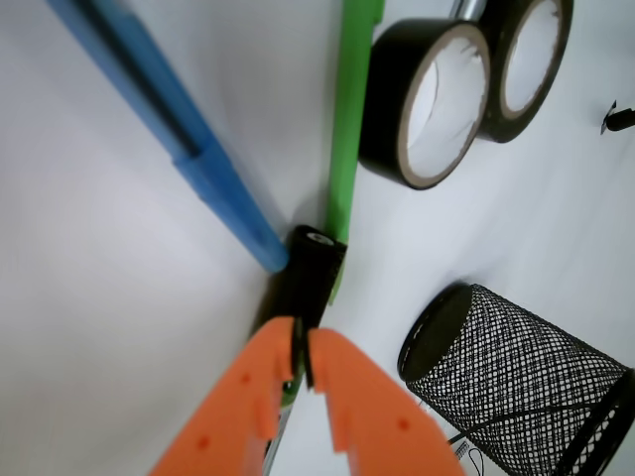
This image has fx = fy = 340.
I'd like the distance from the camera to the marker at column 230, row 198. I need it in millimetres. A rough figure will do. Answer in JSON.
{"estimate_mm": 80}

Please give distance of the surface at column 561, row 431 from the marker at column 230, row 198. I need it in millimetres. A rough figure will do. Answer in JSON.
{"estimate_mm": 197}

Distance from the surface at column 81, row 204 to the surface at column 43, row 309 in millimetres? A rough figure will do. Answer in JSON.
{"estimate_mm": 24}

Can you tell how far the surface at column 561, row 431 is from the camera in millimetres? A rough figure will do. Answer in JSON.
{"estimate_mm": 170}

